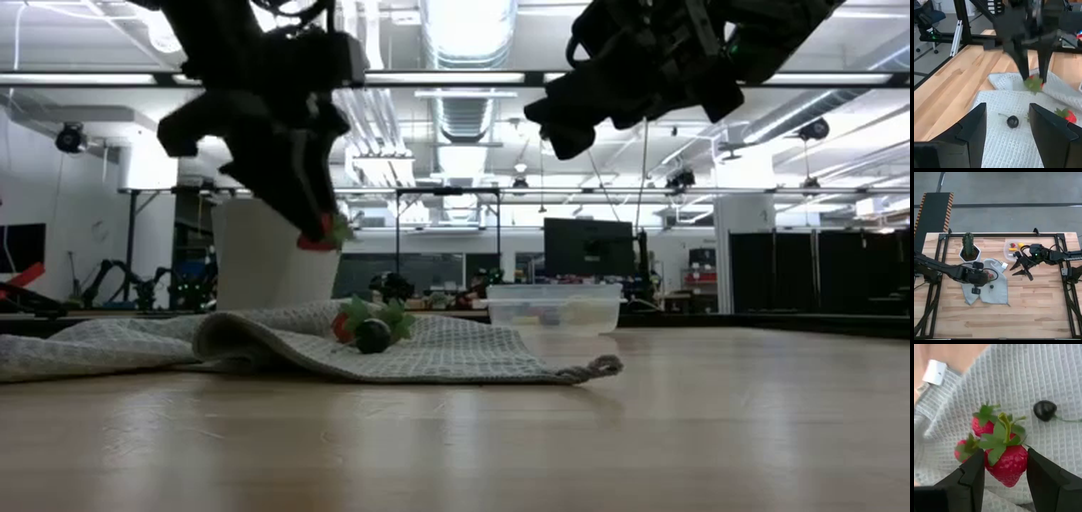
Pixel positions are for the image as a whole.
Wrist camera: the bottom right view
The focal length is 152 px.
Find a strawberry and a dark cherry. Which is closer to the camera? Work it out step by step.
Strawberry: at (1008, 462), depth ~ 9.3 cm
Dark cherry: at (1044, 410), depth ~ 16.9 cm
Compare the depths: 9.3 < 16.9
Answer: strawberry
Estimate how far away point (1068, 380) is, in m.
0.18
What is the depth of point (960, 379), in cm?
20.5
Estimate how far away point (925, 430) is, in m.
0.23
